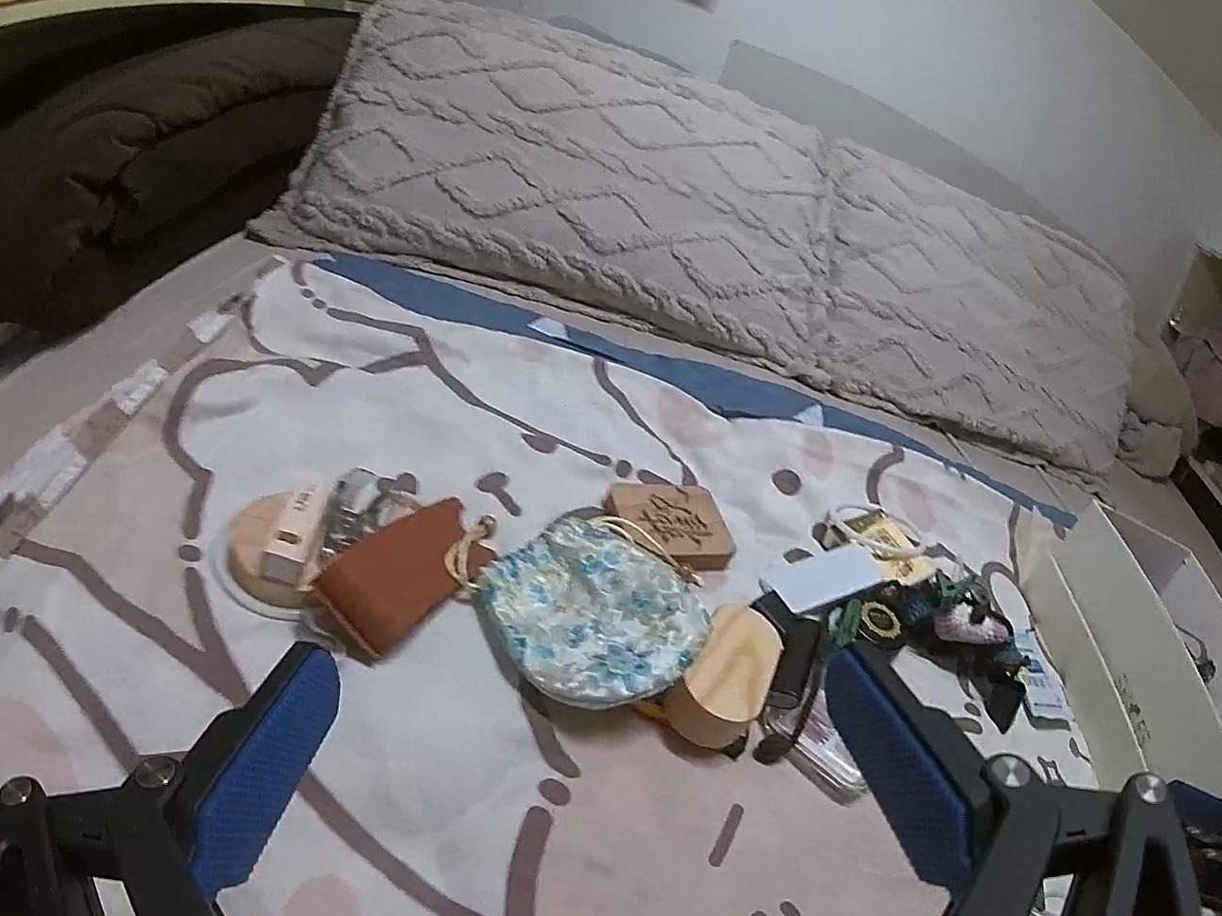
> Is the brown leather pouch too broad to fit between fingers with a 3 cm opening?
Yes
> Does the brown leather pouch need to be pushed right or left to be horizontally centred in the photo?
right
